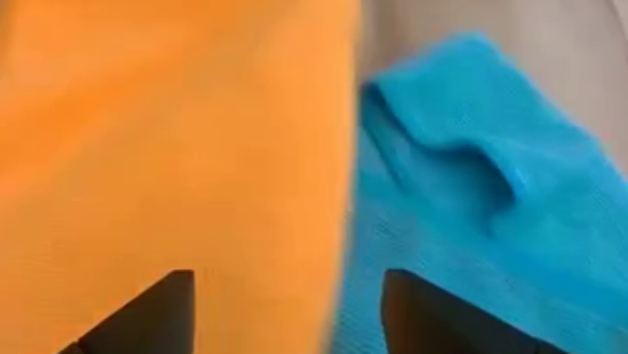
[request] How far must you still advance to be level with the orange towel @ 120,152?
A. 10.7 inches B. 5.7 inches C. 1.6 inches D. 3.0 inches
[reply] D.
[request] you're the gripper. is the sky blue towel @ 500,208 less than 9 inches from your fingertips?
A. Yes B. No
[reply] A.
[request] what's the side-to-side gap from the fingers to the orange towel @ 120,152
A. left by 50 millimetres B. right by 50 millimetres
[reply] A.
